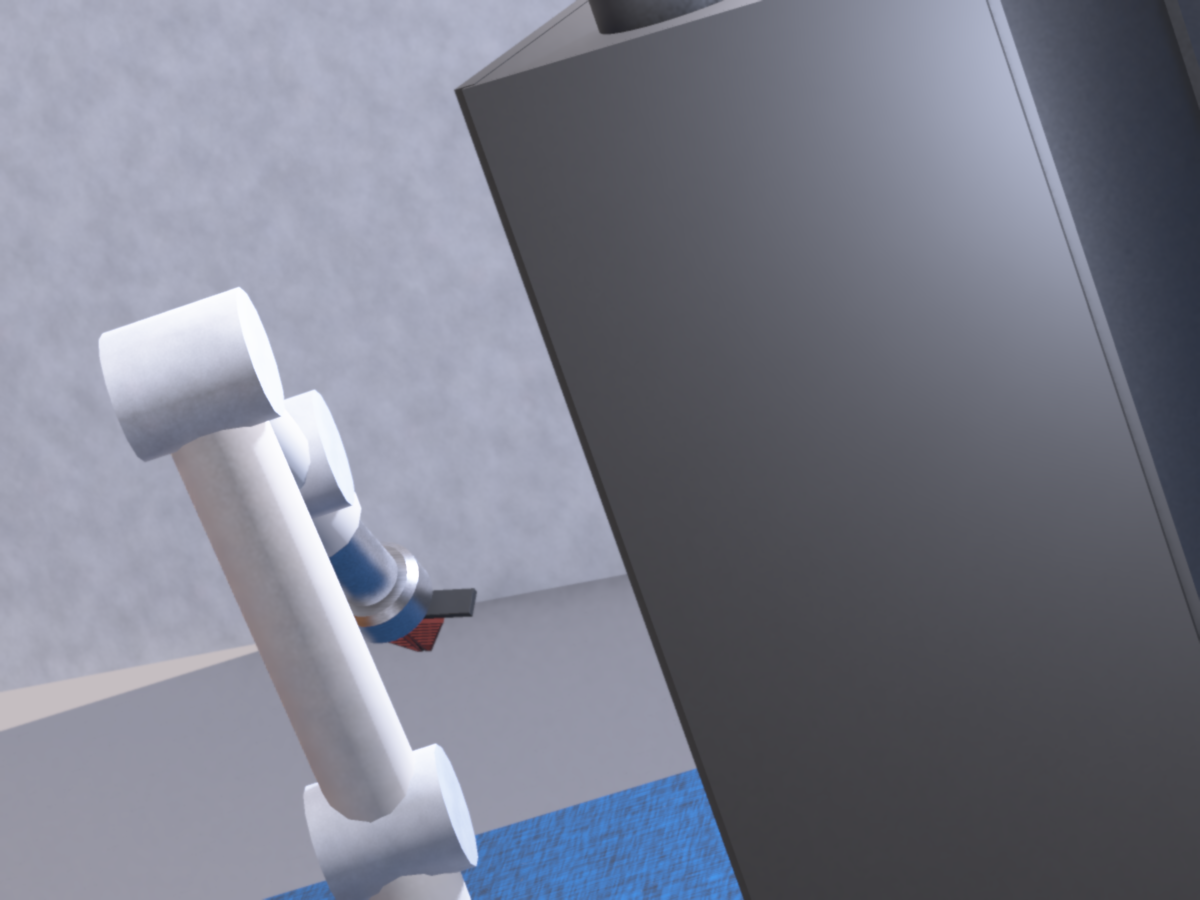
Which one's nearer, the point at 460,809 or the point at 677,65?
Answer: the point at 677,65
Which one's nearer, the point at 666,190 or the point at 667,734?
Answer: the point at 666,190
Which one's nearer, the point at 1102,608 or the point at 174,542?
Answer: the point at 1102,608
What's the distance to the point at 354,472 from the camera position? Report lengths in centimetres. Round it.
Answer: 729 centimetres
